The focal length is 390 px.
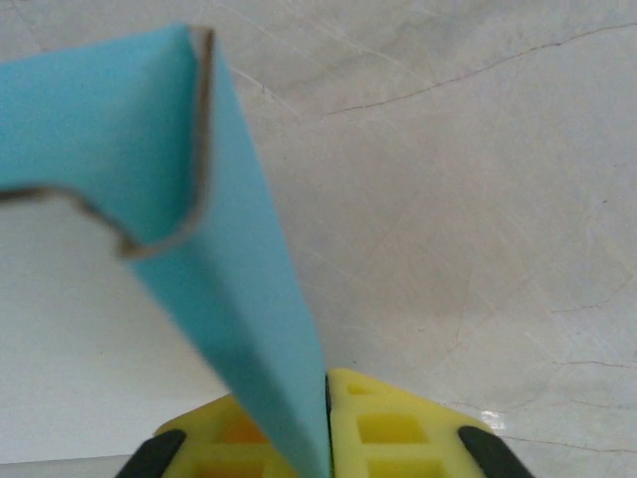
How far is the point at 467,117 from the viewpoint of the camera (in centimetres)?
10.7

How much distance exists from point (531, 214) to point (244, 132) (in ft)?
0.283

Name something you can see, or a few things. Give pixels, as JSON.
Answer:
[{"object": "paper box", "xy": [230, 300]}]

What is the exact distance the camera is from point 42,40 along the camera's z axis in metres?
0.125

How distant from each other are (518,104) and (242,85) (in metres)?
0.078

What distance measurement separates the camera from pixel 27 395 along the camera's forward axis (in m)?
0.150

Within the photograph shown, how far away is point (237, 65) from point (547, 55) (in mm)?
85

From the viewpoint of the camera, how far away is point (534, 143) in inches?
4.12

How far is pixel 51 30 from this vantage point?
0.124 meters

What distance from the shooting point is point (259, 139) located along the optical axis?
118 mm

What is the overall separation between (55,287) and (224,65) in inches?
3.71

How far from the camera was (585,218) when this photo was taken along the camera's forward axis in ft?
0.346

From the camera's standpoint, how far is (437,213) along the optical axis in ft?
0.367

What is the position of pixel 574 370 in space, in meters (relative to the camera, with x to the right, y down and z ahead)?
(0.076, 0.038, 0.112)

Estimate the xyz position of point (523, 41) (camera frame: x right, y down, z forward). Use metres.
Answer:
(0.055, -0.052, 0.101)

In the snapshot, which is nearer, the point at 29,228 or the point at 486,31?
the point at 486,31
